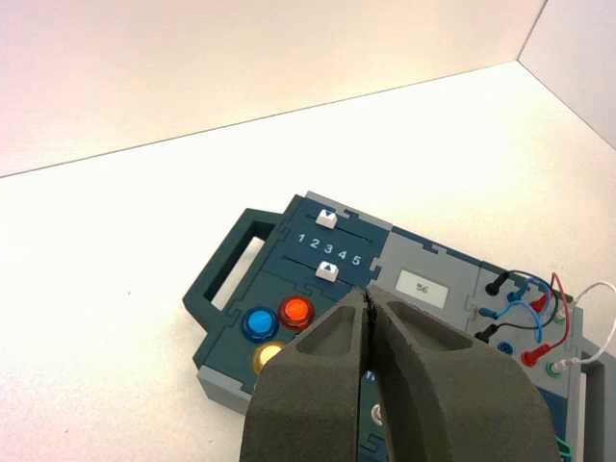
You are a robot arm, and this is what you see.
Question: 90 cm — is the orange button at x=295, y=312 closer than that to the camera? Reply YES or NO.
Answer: YES

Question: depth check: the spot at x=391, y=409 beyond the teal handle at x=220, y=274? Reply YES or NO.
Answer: NO

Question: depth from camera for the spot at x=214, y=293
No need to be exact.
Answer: 39 cm

